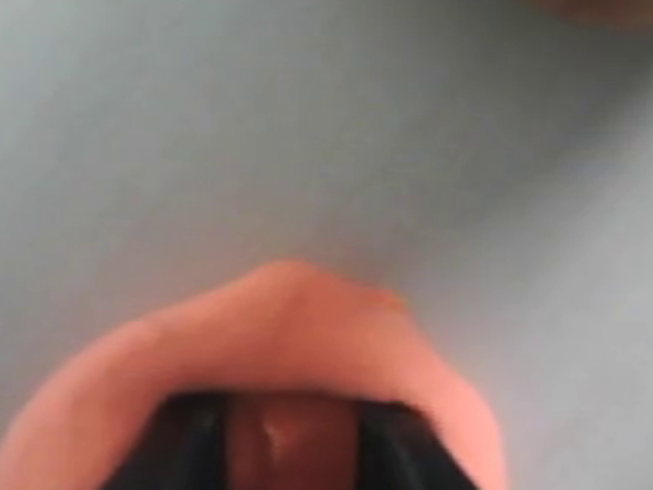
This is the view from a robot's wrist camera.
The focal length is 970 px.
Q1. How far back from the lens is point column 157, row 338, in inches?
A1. Around 4.2 in

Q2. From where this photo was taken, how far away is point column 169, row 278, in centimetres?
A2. Around 10.9 cm

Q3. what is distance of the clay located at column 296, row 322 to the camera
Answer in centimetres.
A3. Around 10.8 cm

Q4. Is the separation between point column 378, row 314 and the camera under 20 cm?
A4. Yep

